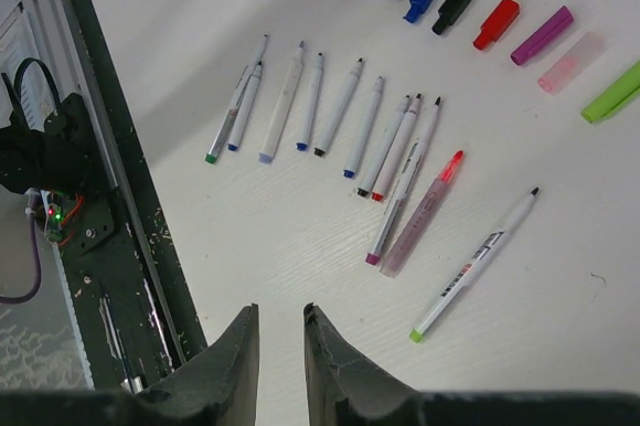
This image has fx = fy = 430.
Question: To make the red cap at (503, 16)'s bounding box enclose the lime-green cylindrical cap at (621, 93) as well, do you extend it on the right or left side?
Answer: right

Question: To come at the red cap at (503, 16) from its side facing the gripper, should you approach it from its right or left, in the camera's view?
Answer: left

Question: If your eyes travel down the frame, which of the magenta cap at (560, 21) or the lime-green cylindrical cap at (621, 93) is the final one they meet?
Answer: the lime-green cylindrical cap

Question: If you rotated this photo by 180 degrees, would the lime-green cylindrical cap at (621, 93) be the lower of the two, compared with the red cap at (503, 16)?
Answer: no

